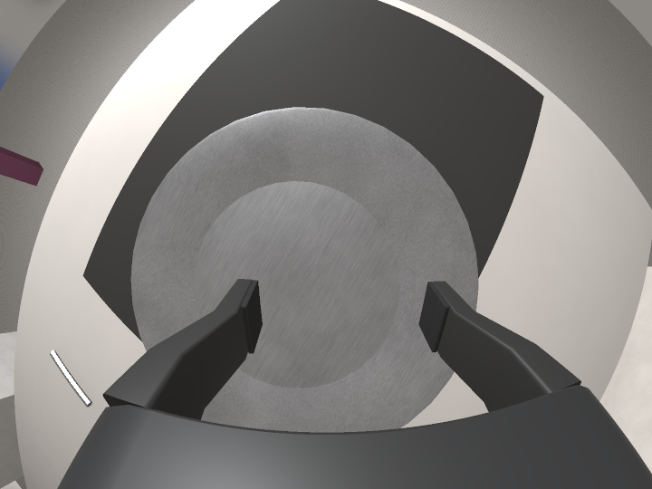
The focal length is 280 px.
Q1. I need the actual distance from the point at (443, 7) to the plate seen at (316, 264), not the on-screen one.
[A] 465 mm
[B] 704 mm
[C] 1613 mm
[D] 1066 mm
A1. [C]

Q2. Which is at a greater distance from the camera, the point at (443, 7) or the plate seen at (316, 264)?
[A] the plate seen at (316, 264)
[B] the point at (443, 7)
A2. [B]

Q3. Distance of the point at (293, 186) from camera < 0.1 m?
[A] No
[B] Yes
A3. [A]

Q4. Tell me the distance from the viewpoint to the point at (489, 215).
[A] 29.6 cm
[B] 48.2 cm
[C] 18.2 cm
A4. [C]

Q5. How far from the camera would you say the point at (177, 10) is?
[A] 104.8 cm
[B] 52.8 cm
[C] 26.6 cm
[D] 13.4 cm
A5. [A]

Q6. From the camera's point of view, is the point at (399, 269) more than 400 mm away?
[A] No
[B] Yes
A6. [A]

